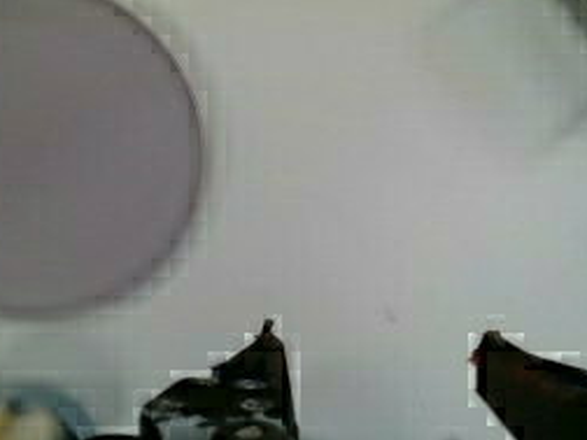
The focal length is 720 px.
In this image, the depth of pixel (145, 389) is roughly 0.526 m.
In this image, the depth of pixel (140, 392) is roughly 0.526 m.
In this image, the depth of pixel (571, 396) is roughly 0.140 m.
In this image, the depth of pixel (43, 43) is roughly 0.521 m.
In this image, the depth of pixel (583, 348) is roughly 0.546 m.
In this image, the depth of pixel (115, 26) is roughly 0.531 m.
The photo places pixel (310, 424) at a depth of 0.532 m.
Taking depth into account, pixel (140, 392) and pixel (115, 26) are 0.273 m apart.
